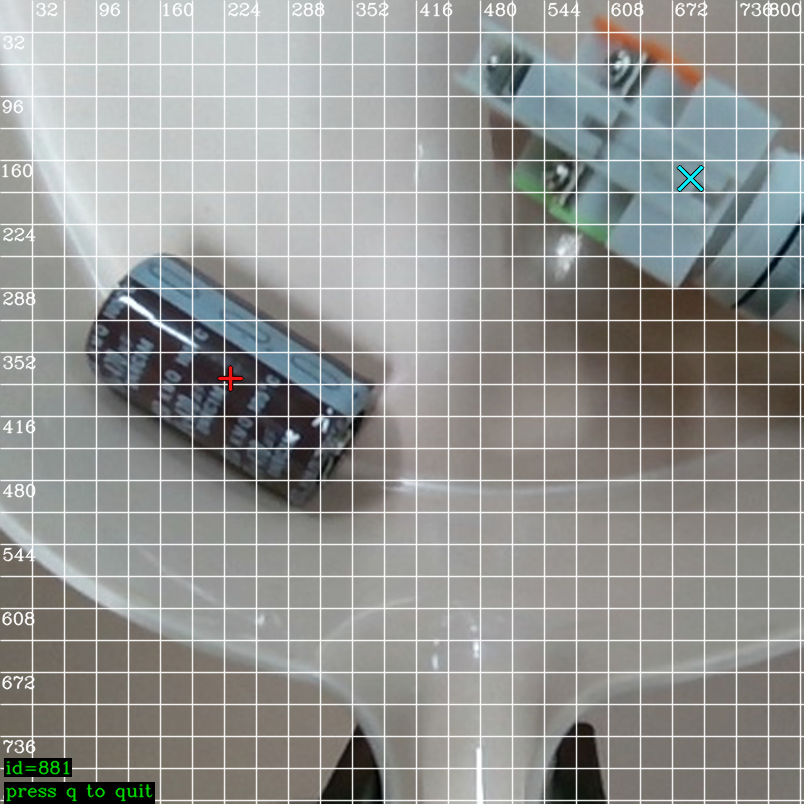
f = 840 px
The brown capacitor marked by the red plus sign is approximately 1.3 inches in width.
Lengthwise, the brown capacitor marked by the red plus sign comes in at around 2.4 inches.
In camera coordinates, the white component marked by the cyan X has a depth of 7.0 inches.
